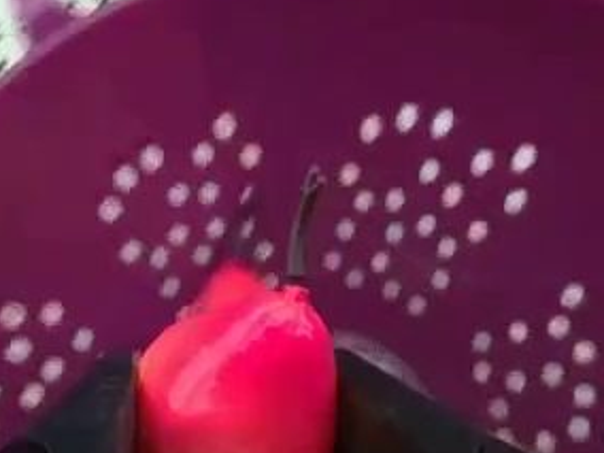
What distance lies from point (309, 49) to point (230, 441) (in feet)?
0.198

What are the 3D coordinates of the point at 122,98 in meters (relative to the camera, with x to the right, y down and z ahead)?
(-0.028, -0.020, 0.104)

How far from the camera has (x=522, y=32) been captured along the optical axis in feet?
0.353

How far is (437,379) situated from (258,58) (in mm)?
72

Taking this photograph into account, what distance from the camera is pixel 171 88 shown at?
10.7 cm

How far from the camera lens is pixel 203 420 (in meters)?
0.086

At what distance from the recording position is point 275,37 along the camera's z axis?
109mm

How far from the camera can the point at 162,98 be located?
0.107 meters

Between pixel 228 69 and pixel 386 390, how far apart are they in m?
0.054

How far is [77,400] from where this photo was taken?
0.081 m

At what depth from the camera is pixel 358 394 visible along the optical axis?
90mm

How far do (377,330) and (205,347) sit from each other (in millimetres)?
57

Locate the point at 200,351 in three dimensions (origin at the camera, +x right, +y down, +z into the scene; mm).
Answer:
(-13, 16, 88)

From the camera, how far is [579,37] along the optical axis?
0.106 meters

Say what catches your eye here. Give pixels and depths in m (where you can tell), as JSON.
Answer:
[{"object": "red-pink pear", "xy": [237, 394], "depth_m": 0.087}, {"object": "purple colander", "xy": [590, 183]}]
